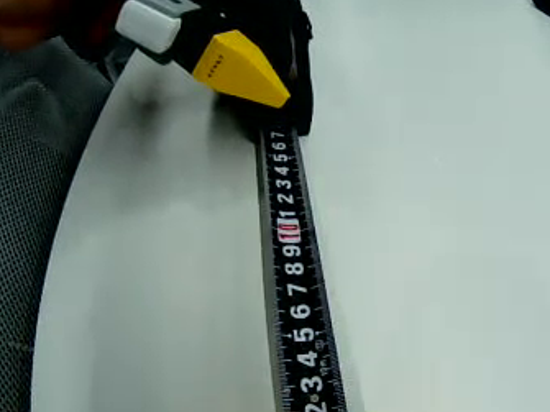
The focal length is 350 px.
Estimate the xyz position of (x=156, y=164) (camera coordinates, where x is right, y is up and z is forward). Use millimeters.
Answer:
(-78, 29, 221)

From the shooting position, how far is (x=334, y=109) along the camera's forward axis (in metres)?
0.23

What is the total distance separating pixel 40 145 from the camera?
23.6 cm

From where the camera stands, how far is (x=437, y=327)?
0.13 metres

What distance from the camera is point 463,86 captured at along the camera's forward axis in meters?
0.23

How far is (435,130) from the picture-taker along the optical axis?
0.666 feet

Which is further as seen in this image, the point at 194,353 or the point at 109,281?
the point at 109,281

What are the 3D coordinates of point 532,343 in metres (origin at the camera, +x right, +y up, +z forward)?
(0.115, -0.058, 0.116)

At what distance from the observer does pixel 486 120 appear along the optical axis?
205 millimetres

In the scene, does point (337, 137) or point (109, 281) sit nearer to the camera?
point (109, 281)

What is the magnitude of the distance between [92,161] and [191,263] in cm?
13.7

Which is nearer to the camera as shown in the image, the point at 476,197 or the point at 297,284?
the point at 297,284

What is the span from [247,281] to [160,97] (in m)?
0.19

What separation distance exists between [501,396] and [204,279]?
0.480ft

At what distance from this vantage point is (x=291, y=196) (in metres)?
0.17

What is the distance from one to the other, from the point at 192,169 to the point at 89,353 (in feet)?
0.40

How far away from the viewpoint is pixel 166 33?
15.3 cm

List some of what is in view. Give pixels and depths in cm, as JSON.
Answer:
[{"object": "blade", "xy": [294, 286], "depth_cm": 13.8}, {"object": "case", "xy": [286, 23], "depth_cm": 16.9}]
